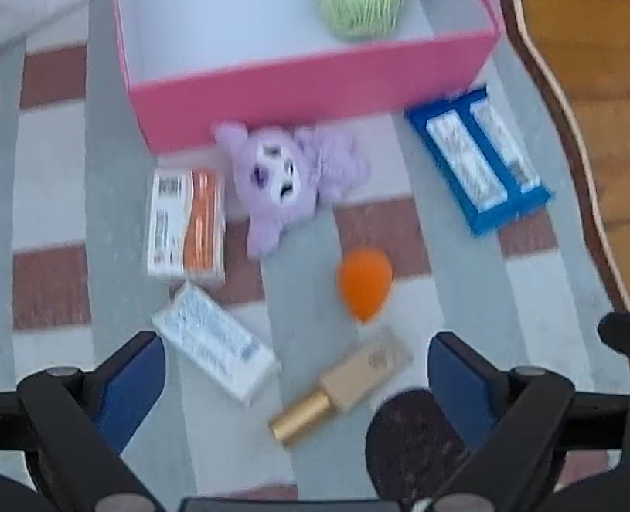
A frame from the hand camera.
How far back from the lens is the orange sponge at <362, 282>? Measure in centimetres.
41.5 centimetres

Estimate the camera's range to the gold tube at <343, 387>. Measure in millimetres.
389 millimetres

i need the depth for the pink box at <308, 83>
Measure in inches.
16.2 inches

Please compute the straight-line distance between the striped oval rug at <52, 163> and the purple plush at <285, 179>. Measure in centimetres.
20.7 centimetres

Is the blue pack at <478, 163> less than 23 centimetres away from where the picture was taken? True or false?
False

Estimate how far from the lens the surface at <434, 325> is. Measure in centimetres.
44.2 centimetres

